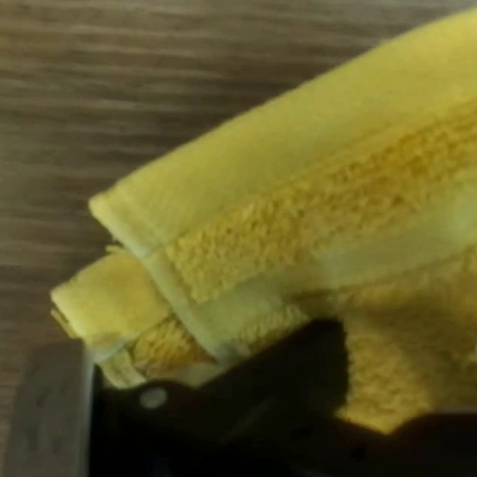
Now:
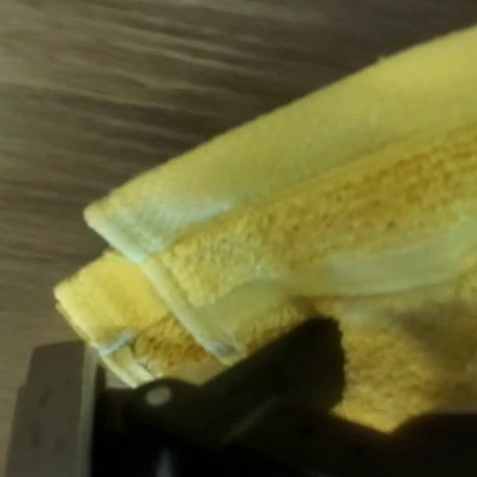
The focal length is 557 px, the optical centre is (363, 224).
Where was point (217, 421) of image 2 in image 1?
on the gripper
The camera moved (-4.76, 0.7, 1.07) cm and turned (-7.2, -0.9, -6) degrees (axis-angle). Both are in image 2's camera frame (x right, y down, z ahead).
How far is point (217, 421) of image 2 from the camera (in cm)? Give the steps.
Match in image 1: it moves with the camera, so can't triangulate
Estimated depth ~ 8.9 cm
